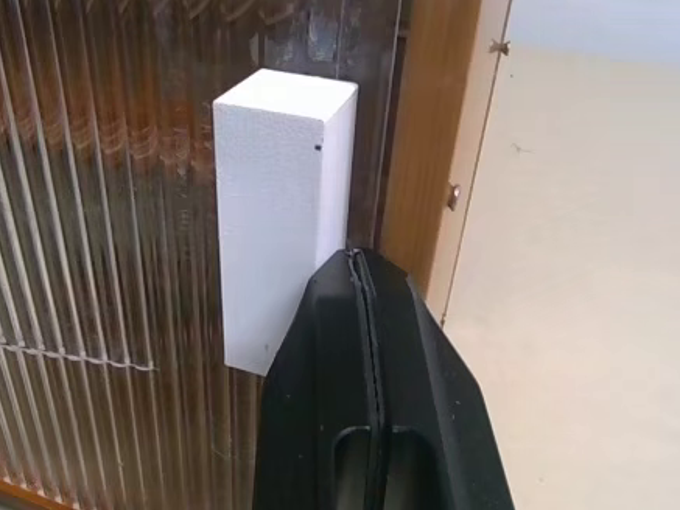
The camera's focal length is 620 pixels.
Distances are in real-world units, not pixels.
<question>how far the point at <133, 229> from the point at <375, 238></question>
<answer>5.2 centimeters</answer>
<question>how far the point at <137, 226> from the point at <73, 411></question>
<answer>7.2 centimeters</answer>
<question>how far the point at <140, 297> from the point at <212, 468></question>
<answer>5.5 centimeters</answer>
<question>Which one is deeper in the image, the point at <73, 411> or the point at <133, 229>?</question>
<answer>the point at <73, 411></answer>
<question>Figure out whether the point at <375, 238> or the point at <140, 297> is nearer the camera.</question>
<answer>the point at <375, 238></answer>
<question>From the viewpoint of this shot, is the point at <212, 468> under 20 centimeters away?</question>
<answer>yes</answer>
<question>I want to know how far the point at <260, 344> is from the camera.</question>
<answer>10.9 centimeters</answer>
